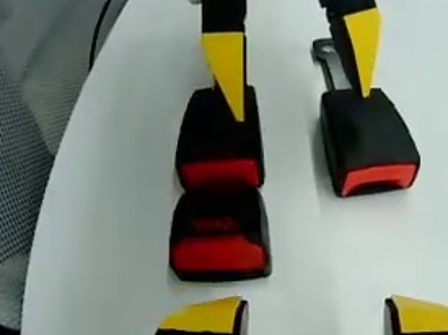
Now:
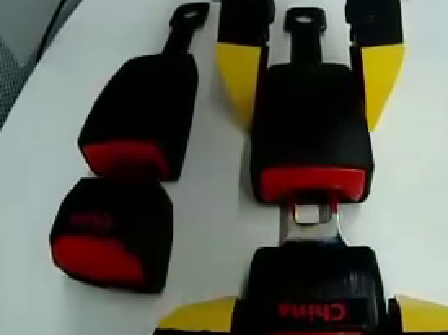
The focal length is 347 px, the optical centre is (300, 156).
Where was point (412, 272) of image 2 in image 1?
[446, 235]
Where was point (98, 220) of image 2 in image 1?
[219, 222]
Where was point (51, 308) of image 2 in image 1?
[158, 311]
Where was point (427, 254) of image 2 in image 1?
out of view
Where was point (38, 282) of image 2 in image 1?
[139, 291]
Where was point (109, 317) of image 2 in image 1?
hidden
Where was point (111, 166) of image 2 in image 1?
[208, 181]
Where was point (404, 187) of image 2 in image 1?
[428, 177]
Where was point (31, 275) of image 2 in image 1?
[130, 287]
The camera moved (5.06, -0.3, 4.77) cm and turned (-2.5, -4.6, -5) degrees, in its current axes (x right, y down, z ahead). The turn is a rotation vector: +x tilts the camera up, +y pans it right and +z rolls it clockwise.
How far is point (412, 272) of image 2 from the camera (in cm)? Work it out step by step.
Match in image 1: (446, 235)
Lens distortion: too large to triangulate
Depth by eye ~ 14.1 cm
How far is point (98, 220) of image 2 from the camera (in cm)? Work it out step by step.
Match in image 1: (219, 222)
Lens distortion: too large to triangulate
Depth by eye ~ 11.7 cm
